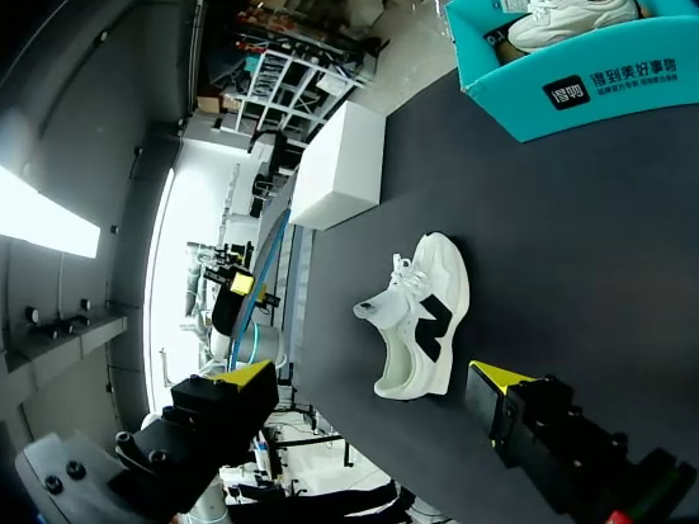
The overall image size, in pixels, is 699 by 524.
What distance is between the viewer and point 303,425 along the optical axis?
208.9 centimetres

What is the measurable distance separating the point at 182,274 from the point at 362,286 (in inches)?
174.80

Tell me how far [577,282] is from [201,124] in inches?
223.42

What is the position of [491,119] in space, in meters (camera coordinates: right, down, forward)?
(0.259, -0.270, 0.396)

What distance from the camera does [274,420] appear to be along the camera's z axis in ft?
6.945

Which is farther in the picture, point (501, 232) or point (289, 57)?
point (289, 57)

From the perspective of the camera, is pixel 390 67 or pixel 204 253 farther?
pixel 390 67

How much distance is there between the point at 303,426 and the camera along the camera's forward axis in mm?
2084

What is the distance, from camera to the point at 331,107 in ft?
11.831

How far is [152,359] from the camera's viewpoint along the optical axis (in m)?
3.657

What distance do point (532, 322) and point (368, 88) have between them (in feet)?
11.163

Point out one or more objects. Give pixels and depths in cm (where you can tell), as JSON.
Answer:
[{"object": "teal shoebox", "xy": [608, 78]}, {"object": "shoe", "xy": [420, 319], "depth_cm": 38.9}]

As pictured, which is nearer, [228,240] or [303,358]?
[303,358]

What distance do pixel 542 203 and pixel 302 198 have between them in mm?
709

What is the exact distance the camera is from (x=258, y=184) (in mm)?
3542

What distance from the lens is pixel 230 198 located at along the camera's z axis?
3.805 m

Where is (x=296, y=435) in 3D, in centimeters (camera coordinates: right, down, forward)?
(-81.7, 246.4, 317.5)

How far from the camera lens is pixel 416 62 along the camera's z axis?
1.997 metres
